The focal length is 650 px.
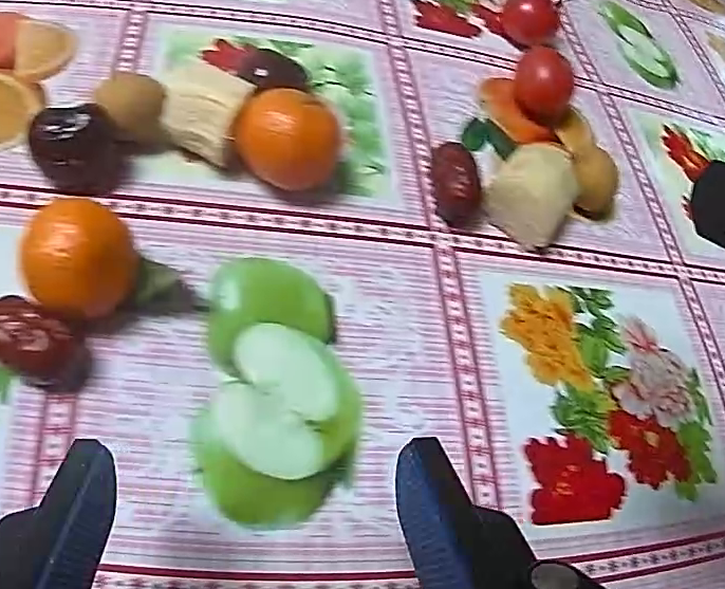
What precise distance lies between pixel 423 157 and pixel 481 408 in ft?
0.357

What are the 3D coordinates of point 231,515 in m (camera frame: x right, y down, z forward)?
(-0.033, 0.058, 0.162)

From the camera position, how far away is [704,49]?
409 mm

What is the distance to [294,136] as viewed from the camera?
0.207 m

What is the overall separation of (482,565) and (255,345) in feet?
0.394

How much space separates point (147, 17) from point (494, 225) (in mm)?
176

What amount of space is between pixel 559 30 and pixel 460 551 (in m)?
0.315

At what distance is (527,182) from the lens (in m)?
0.233

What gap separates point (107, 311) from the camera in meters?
0.183

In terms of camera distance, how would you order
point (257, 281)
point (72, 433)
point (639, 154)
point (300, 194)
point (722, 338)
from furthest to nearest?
point (639, 154), point (722, 338), point (300, 194), point (257, 281), point (72, 433)

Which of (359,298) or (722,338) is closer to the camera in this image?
(359,298)

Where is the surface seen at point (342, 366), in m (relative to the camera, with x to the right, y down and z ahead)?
(-0.006, 0.022, 0.197)

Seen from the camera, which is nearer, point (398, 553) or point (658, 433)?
point (398, 553)

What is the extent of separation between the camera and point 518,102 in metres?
0.294

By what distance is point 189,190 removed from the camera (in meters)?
0.217

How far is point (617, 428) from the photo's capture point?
0.214 metres

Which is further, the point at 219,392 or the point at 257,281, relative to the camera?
the point at 257,281

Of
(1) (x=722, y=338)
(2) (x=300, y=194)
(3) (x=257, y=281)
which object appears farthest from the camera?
(1) (x=722, y=338)

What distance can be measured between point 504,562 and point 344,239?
15.3 centimetres

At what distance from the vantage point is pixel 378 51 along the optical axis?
29.3 cm

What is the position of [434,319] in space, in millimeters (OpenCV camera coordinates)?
(24, 8, 217)

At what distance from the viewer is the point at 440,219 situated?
9.58 inches

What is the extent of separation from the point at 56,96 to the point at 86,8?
0.064m
